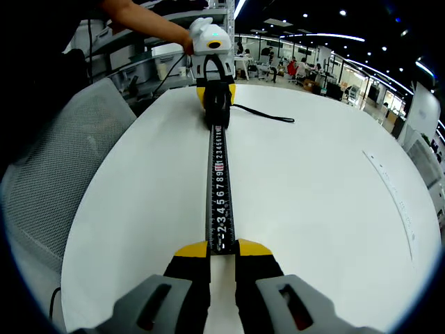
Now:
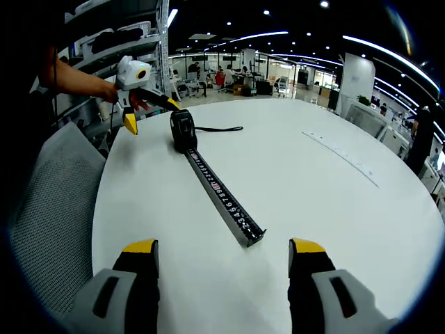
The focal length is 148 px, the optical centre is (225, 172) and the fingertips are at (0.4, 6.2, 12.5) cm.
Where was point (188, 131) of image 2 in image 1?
[219, 103]
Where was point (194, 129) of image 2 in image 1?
[231, 104]
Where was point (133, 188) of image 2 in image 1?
[140, 156]
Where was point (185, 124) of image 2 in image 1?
[216, 94]
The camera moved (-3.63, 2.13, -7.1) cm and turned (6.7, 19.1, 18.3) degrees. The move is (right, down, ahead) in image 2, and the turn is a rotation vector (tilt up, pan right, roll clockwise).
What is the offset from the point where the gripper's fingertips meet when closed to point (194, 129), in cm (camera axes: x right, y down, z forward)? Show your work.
Match in image 1: (231, 104)
Lens distortion: small
Without the rotation = (231, 104) rotated by (-6.7, -19.1, -18.3) degrees = (162, 130)
Disparity in x = 162 - 194 = -32 px
Pixels from centre = 162 - 225 = -63 px
Depth = (focal length * move right - pixels from centre * move ahead) / disparity = (148 * (-3.63) - (-63) * (-7.1)) / (-32) = (-537.24 - 447.3) / (-32) = -984.54 / (-32) = 30.8 cm
Right of the camera ~ -6.8 cm
Down from the camera ~ -9.5 cm
Offset = (right, down, depth) - fingertips = (-6.8, -9.5, 30.8) - (0.4, 6.2, 12.5) = (-7.2, -15.7, 18.3) cm
Between the fingers? no
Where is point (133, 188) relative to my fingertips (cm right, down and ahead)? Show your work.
Match in image 1: (140, 156)
Lens distortion: large, but it mostly cancels out here
Without the rotation = (140, 156) rotated by (-6.7, -19.1, -18.3) degrees = (57, 217)
Disparity in x = 57 - 133 = -76 px
Pixels from centre = 57 - 225 = -168 px
Depth = (focal length * move right - pixels from centre * move ahead) / disparity = (148 * (-3.63) - (-168) * (-7.1)) / (-76) = (-537.24 - 1192.8) / (-76) = -1730.04 / (-76) = 22.8 cm
Right of the camera ~ -16.5 cm
Down from the camera ~ 3.0 cm
Offset = (right, down, depth) - fingertips = (-16.5, 3.0, 22.8) - (0.4, 6.2, 12.5) = (-16.9, -3.2, 10.3) cm
Between the fingers? no
